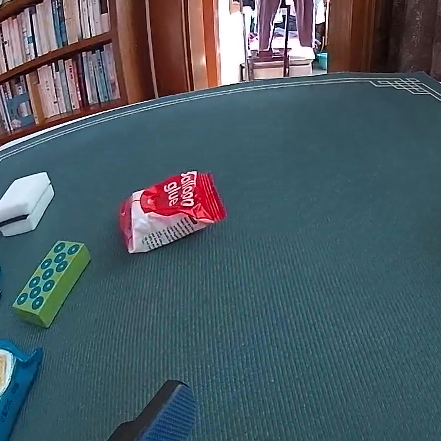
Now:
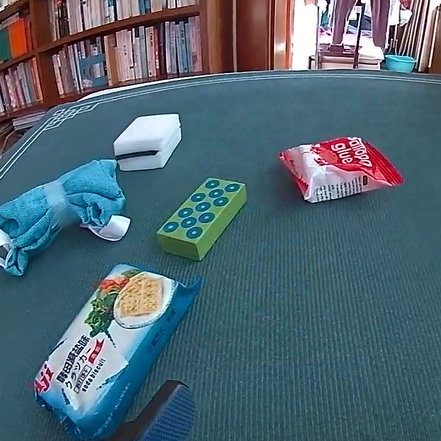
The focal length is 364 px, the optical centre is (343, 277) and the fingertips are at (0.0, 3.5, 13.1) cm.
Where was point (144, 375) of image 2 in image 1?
[5, 439]
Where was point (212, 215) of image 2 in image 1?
[52, 282]
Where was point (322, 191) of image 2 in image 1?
[152, 239]
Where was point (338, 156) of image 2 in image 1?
[168, 198]
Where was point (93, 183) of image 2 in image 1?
out of view
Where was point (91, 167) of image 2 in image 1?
out of view
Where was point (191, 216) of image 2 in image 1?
[38, 286]
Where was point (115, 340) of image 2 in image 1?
out of view
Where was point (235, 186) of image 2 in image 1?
[76, 247]
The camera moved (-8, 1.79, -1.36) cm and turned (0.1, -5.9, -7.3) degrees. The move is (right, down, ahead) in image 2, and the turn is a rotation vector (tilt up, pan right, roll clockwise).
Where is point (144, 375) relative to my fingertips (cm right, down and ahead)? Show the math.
Match in image 1: (5, 439)
Lens distortion: too large to triangulate
Estimated depth: about 13.6 cm
Right of the camera: about -8.6 cm
Down from the camera: about 4.2 cm
Offset = (right, down, depth) - fingertips = (-8.6, 4.2, 13.6) - (0.0, 3.5, 13.1) = (-8.6, 0.7, 0.5) cm
Between the fingers? no
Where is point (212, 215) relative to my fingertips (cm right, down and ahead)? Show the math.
Match in image 1: (52, 282)
Lens distortion: too large to triangulate
Estimated depth: about 19.7 cm
Right of the camera: about -7.5 cm
Down from the camera: about -3.6 cm
Offset = (right, down, depth) - fingertips = (-7.5, -3.6, 19.7) - (0.0, 3.5, 13.1) = (-7.5, -7.1, 6.6) cm
Between the fingers? no
